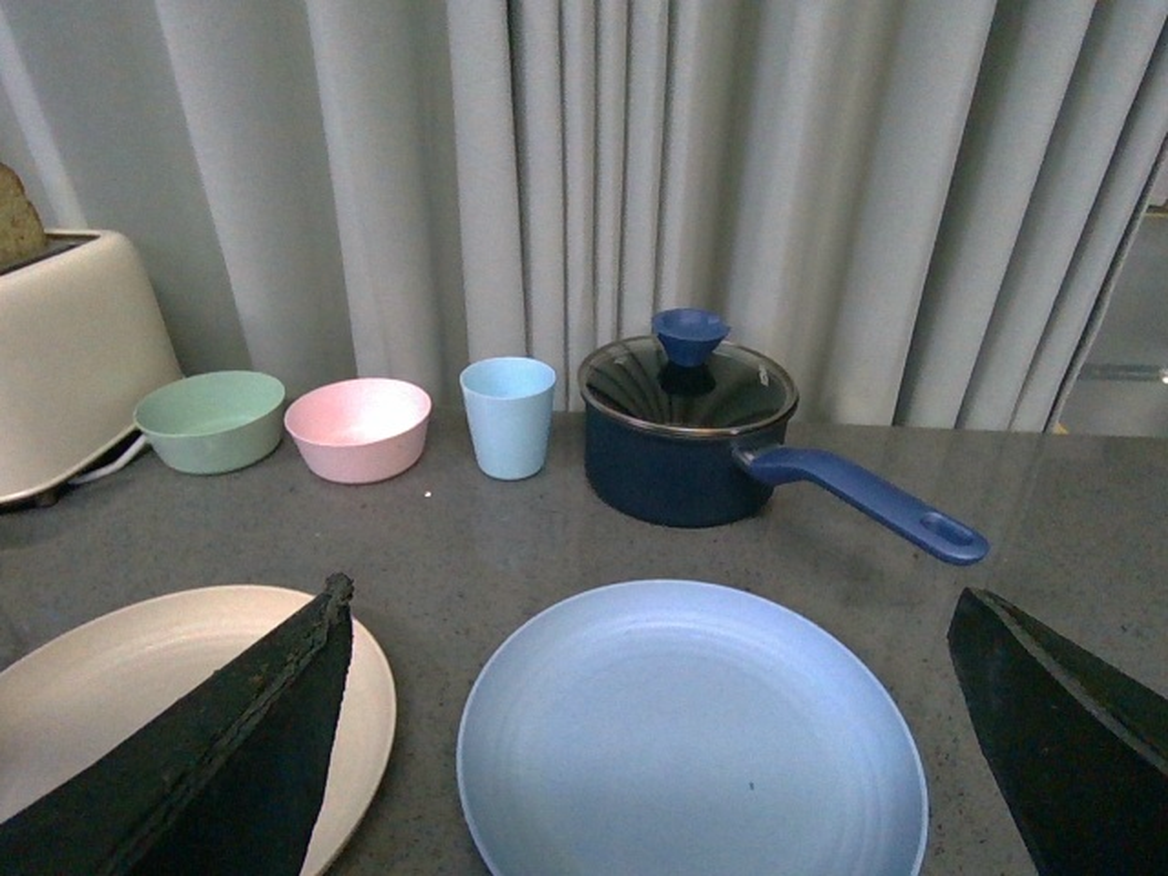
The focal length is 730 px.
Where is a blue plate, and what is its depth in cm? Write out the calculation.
Position in the image: (692, 740)
Endpoints: (460, 728), (907, 728)
Size in the image = 907 - 460 = 447 px
Actual size: about 22.3 cm
Depth = focal length * actual size / size in the image = 730 * 22.3 / 447 = 36.4 cm
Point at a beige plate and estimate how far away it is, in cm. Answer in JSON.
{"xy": [128, 646], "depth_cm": 41.6}
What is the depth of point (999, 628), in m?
0.089
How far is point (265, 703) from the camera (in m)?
0.077
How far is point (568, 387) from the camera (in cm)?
70.2
